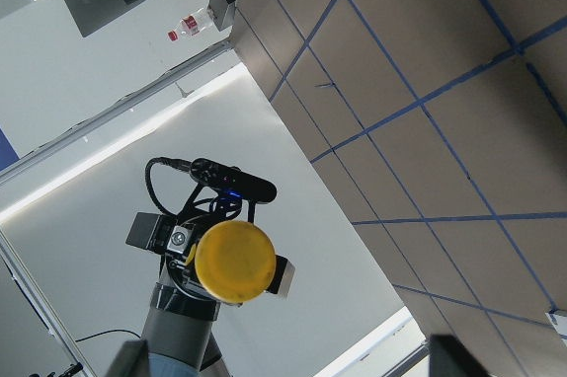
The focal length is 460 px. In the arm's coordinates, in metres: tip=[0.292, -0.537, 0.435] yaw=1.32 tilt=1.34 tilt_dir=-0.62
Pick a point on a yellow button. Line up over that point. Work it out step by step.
Yellow button: at (234, 252)
Where the gripper would land: right of the image
Error right in the image ≈ -0.051 m
Error up in the image ≈ -0.059 m
Image right, in the arm's axes = (cos(yaw), sin(yaw)) = (cos(1.32), sin(1.32)) = (0.248, 0.969)
Image up, in the arm's axes = (-sin(yaw), cos(yaw)) = (-0.969, 0.248)
Move = error right × image right + error up × image up = -0.051 × (0.248, 0.969) + (-0.059) × (-0.969, 0.248) = (0.045, -0.064) m
New position = tip + move = (0.292, -0.537) + (0.045, -0.064) = (0.337, -0.601) m
Distance to move = √(0.045² + (-0.064)²) = 0.078 m
Lined up before the move (within 0.02 m)? 0.078 ≥ 0.02, so no
